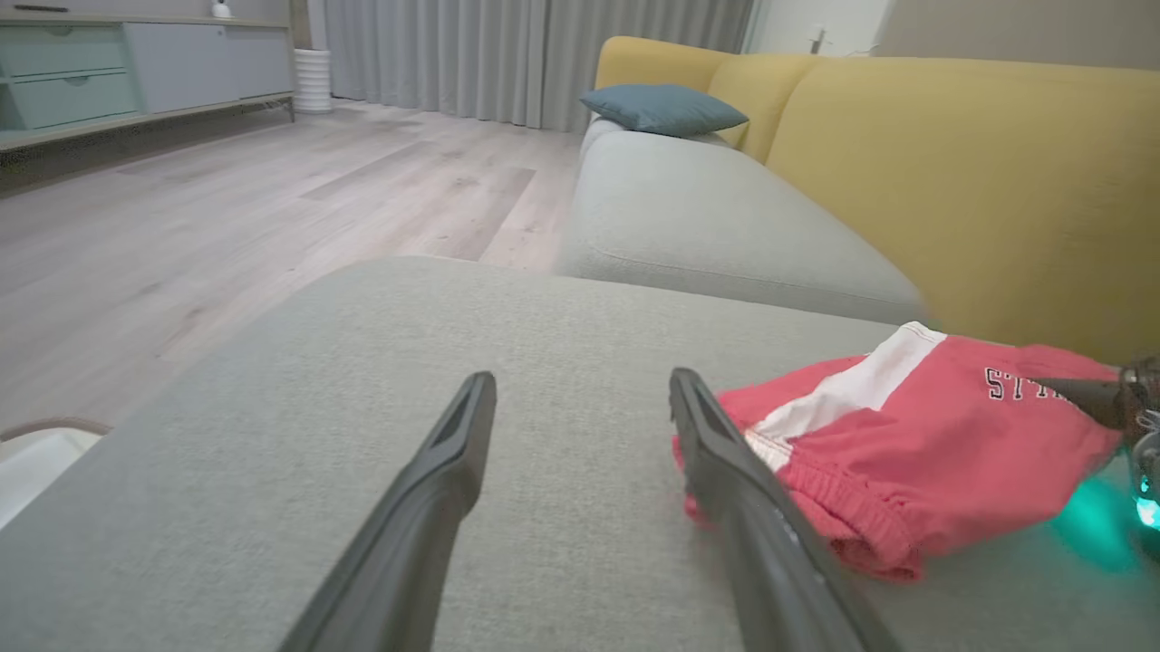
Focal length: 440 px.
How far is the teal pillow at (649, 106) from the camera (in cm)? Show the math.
Real span ≈ 64.2 cm
Endpoints: (582, 96), (745, 121)
Span in pixels = √((745 − 582)² + (121 − 96)²) = 165 px
Depth = focal length × real span / span in pixels = 440 × 64.2 / 165 = 171.2 cm
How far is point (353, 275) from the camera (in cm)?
42.3
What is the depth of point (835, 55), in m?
1.767
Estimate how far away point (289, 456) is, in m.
0.230
